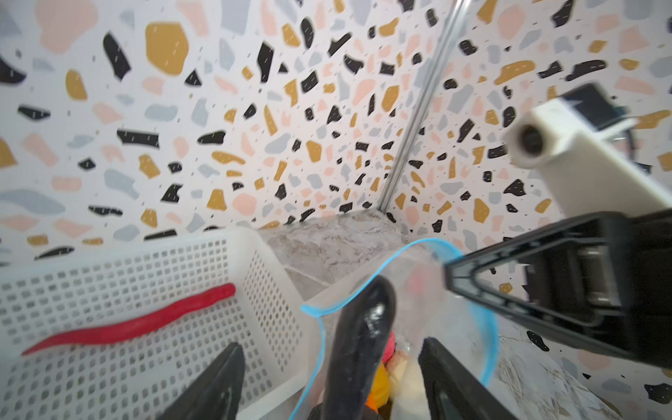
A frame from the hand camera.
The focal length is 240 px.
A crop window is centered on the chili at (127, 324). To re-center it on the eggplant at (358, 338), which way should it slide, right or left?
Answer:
Right
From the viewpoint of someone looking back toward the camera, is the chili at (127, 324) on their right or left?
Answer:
Right
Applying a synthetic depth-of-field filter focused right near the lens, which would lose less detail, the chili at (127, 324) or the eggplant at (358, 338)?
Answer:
The eggplant
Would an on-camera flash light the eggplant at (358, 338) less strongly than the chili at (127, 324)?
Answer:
No
